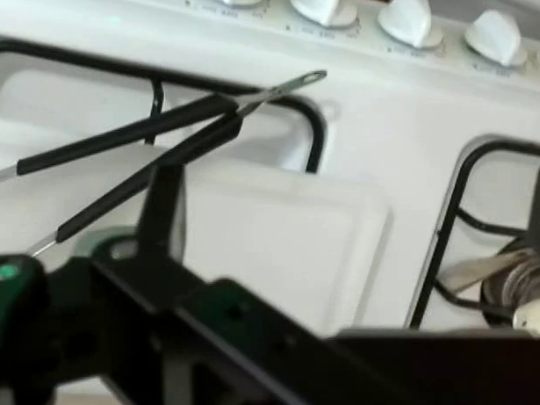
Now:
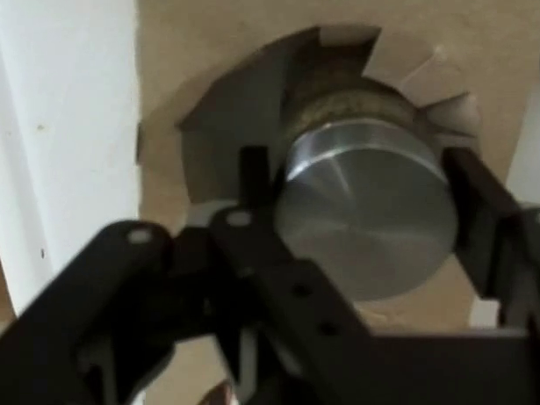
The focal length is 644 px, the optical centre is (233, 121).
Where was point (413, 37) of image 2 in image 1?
out of view
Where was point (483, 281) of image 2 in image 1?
on the gripper
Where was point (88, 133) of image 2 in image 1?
out of view
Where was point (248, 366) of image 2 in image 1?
on the gripper
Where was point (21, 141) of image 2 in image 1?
out of view
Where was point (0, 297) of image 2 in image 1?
out of view
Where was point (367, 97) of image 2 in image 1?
out of view
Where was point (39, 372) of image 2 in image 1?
on the gripper
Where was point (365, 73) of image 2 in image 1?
out of view
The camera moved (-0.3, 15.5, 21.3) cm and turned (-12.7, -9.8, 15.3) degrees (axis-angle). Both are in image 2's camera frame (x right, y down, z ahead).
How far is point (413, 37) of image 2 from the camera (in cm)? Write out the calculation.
Same point in image 1: out of view, so can't triangulate
Estimated depth ≈ 16.7 cm
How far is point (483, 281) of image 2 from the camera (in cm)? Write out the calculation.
Same point in image 1: it moves with the camera, so can't triangulate
Estimated depth ≈ 13.7 cm
